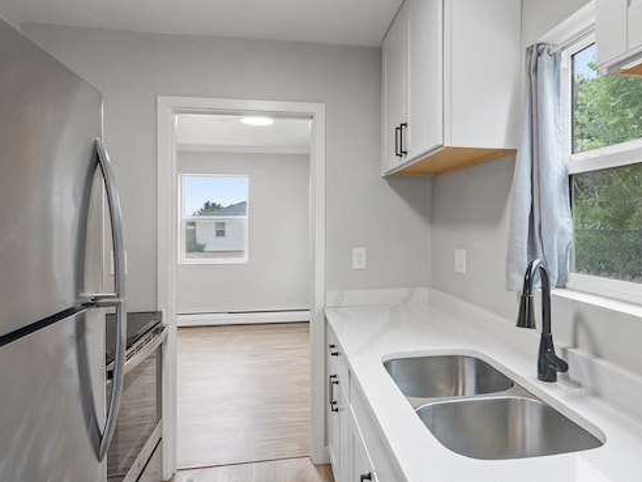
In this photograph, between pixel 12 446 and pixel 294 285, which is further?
pixel 294 285

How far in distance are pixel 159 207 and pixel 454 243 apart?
153 centimetres

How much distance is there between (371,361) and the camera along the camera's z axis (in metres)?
1.48

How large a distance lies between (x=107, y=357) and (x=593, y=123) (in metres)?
1.75

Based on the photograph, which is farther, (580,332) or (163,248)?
(163,248)

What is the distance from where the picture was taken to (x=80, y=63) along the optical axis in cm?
234

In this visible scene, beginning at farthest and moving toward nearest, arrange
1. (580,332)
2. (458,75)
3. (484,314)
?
(484,314)
(458,75)
(580,332)

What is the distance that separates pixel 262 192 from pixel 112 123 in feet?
11.5

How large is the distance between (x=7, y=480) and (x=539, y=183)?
4.87 feet

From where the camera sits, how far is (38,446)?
852 mm

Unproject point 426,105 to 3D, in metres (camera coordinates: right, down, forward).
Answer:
(0.41, -0.53, 1.67)

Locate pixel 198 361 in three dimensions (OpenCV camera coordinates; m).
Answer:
(-1.16, 1.15, 4.39)

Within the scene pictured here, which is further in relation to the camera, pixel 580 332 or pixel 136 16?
pixel 136 16

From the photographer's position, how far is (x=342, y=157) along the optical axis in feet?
8.08

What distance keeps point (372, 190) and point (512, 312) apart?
3.66 feet

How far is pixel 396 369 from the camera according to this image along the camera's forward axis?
1.58 meters

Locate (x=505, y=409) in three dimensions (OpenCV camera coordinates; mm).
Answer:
(516, 469, 1201)

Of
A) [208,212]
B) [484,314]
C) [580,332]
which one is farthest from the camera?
[208,212]

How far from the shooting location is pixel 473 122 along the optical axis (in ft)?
4.98

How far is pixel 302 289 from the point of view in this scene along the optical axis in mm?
5904

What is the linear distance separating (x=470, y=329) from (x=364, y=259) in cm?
78

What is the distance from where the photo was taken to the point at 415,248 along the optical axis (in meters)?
2.51

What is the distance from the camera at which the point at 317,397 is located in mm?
2509
